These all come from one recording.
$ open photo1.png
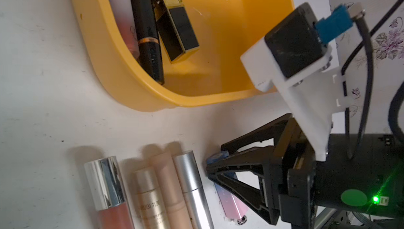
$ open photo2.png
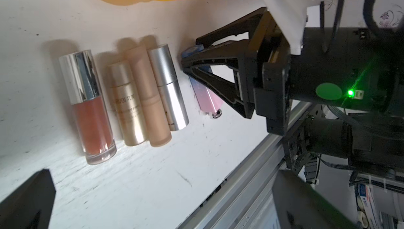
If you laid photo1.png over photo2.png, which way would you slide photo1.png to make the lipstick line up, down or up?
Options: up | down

up

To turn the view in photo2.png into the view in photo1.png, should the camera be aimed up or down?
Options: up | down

up

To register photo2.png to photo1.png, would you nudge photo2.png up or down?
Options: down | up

down

